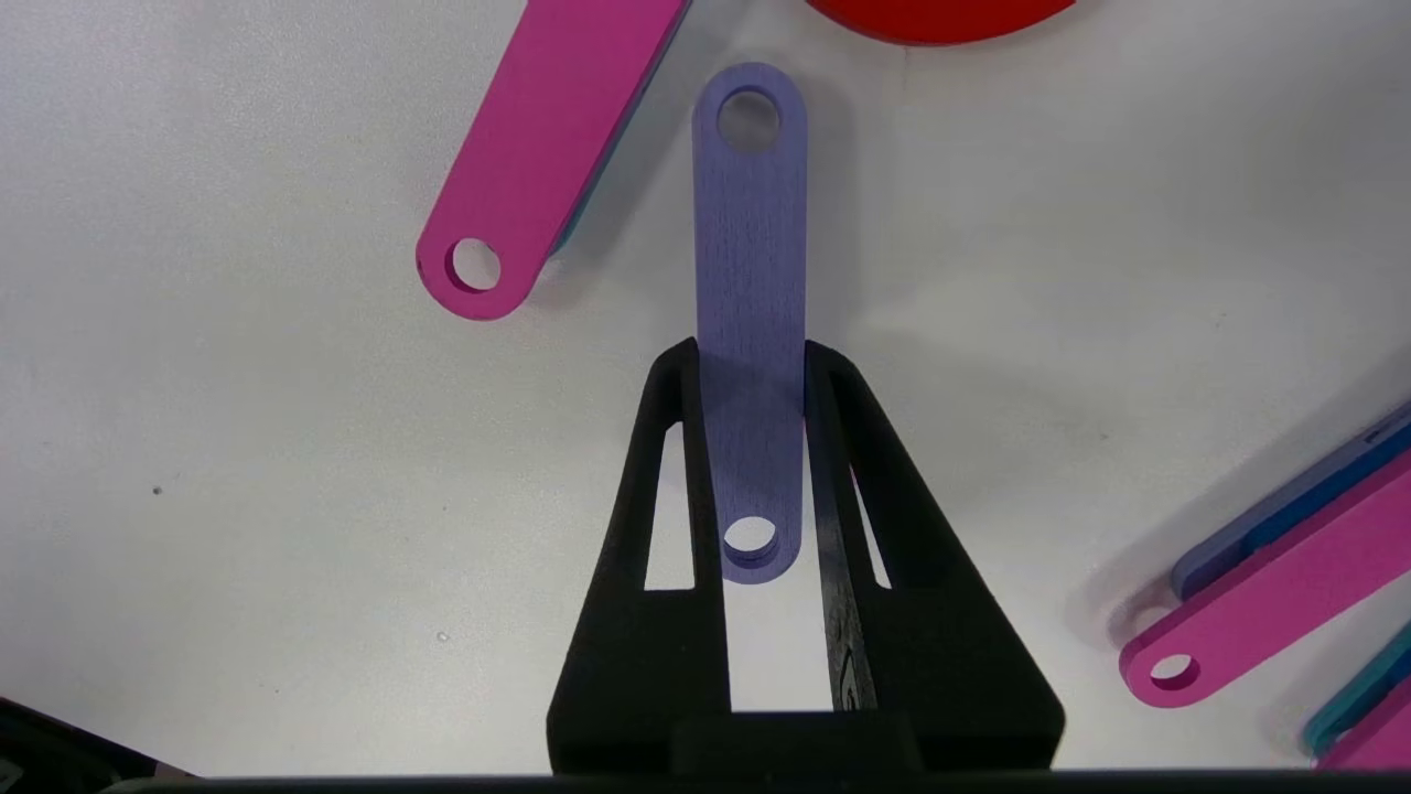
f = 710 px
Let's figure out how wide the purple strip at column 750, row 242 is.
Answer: The real width of the purple strip at column 750, row 242 is roughly 0.017 metres.
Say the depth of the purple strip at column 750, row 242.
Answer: The camera is separated from the purple strip at column 750, row 242 by 0.111 metres.
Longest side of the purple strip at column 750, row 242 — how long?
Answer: The estimate for the length of the purple strip at column 750, row 242 is 0.088 metres.
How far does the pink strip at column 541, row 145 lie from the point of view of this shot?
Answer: In this image, the depth of the pink strip at column 541, row 145 is roughly 0.113 metres.
